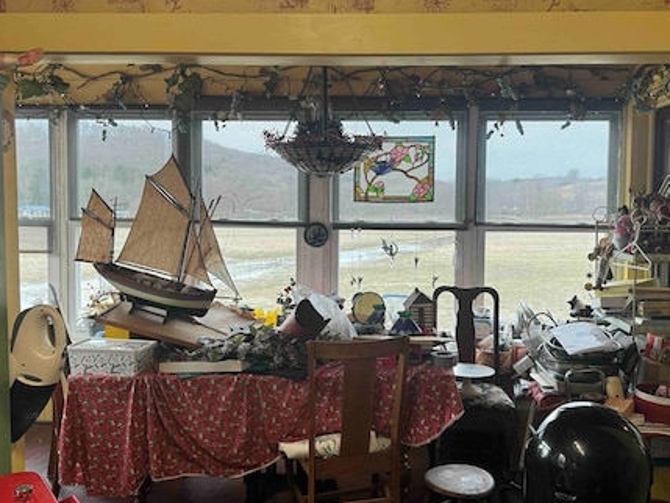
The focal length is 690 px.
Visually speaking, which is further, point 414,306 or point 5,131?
point 414,306

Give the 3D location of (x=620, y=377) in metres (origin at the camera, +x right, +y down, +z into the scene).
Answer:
(1.40, 0.62, 3.31)

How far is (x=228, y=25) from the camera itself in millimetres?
2158

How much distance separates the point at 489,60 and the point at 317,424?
5.72ft

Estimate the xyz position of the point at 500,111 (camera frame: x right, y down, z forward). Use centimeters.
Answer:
(107, -90, 440)

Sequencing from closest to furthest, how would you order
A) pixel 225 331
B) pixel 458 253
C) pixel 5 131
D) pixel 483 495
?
pixel 5 131 < pixel 483 495 < pixel 225 331 < pixel 458 253

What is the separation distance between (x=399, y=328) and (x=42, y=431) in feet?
8.45

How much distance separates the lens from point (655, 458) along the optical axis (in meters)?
3.18

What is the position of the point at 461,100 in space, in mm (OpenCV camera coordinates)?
(811, -965, 4364)

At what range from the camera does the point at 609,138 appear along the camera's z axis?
437cm

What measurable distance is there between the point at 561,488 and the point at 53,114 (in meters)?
4.14

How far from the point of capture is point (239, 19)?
2154 millimetres

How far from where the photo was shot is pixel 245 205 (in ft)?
15.7

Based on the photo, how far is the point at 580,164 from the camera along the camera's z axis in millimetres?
4421

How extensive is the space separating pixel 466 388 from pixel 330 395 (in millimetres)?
968

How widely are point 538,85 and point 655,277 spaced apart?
1.39m

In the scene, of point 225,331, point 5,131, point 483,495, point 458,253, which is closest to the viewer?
point 5,131

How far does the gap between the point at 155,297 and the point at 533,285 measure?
2.41m

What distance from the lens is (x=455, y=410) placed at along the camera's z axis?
3116mm

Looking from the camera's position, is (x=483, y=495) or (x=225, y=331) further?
(x=225, y=331)

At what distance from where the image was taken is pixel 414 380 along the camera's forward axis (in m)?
3.16

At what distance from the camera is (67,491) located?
3.84m

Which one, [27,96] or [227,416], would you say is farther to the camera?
[27,96]
